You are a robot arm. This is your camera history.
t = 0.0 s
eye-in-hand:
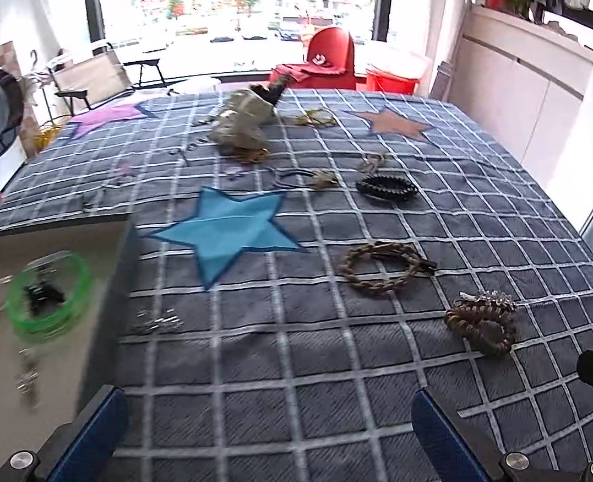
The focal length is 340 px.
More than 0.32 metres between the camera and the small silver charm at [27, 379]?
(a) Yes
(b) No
(b) No
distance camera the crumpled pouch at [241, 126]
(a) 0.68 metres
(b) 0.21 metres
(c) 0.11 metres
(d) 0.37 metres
(d) 0.37 metres
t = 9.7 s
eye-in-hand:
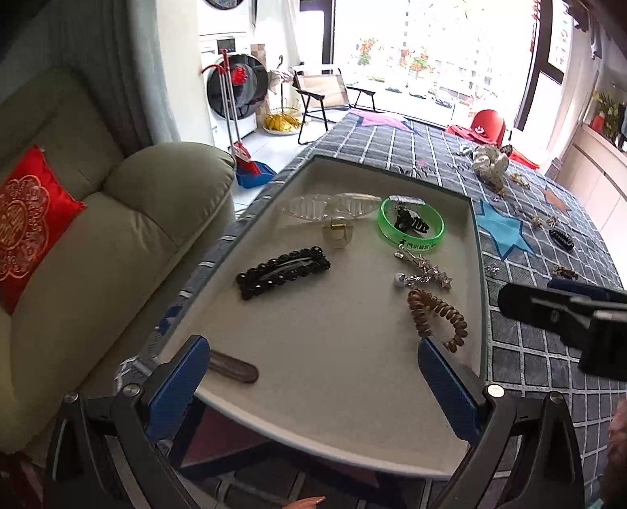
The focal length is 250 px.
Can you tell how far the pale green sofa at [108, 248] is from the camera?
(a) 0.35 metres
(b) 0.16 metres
(a) 0.35 metres
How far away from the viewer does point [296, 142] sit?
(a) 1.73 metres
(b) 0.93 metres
(a) 1.73 metres
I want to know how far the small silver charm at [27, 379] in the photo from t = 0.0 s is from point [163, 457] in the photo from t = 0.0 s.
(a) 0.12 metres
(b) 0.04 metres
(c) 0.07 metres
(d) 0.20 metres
(a) 0.12 metres
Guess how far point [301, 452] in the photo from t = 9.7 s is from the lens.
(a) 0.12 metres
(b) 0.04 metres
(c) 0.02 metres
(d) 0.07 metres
(a) 0.12 metres
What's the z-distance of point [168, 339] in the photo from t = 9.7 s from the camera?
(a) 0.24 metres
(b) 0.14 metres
(b) 0.14 metres
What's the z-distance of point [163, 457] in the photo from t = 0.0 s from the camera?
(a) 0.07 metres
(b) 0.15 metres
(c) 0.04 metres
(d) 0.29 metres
(b) 0.15 metres
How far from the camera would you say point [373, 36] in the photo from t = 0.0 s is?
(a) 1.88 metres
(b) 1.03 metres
(a) 1.88 metres
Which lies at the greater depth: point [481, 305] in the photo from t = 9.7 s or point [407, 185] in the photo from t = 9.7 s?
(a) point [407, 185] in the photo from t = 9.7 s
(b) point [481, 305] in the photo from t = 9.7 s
(a) point [407, 185] in the photo from t = 9.7 s
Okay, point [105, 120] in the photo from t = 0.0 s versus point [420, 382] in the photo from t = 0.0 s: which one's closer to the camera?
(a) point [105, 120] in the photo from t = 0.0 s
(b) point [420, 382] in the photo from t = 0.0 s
(b) point [420, 382] in the photo from t = 0.0 s
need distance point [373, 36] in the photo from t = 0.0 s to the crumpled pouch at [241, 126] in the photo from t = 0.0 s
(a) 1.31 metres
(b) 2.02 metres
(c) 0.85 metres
(b) 2.02 metres
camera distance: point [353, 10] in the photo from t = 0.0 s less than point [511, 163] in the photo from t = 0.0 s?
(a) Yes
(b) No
(b) No
